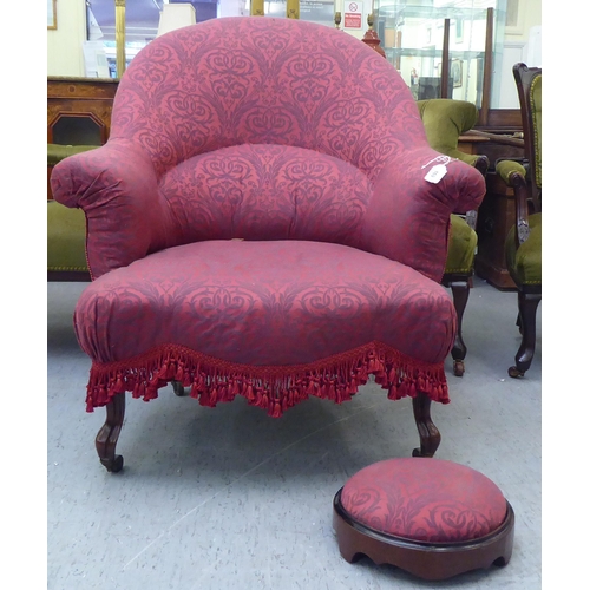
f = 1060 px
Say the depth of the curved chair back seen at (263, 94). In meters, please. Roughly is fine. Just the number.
2.3

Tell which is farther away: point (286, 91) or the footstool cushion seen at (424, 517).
point (286, 91)

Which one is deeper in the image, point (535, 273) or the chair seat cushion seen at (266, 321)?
point (535, 273)

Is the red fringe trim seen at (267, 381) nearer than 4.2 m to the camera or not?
yes

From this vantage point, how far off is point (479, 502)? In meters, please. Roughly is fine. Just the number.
1.7

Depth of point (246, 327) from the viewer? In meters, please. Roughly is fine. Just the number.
1.9

